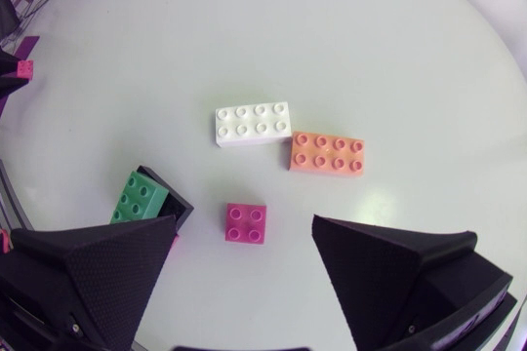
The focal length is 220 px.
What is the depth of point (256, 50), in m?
0.217
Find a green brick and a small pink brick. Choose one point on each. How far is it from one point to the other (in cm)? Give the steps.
Green brick: at (143, 194), depth ≈ 15.9 cm
Small pink brick: at (246, 215), depth ≈ 17.2 cm
Gap across the image ≈ 8.2 cm
Depth gap = 17.2 - 15.9 = 1.3 cm
Distance = √(gap across the image² + depth gap²) = √(8.2² + 1.3²) = 8.3 cm
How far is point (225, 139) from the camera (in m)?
0.184
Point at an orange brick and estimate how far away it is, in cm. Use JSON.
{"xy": [324, 154], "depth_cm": 17.3}
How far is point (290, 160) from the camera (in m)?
0.181
